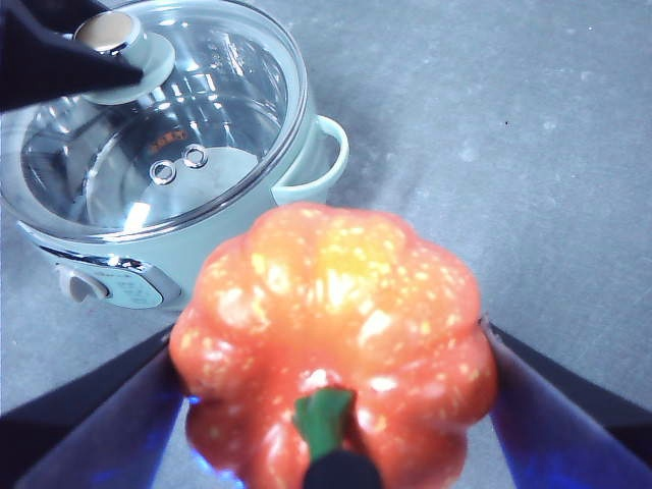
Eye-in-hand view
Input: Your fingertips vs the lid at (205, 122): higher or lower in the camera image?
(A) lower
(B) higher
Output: A
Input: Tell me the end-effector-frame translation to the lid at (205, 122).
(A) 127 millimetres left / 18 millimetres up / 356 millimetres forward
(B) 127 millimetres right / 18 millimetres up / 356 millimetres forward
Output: A
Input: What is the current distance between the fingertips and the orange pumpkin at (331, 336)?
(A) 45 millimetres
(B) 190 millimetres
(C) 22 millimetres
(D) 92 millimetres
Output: A
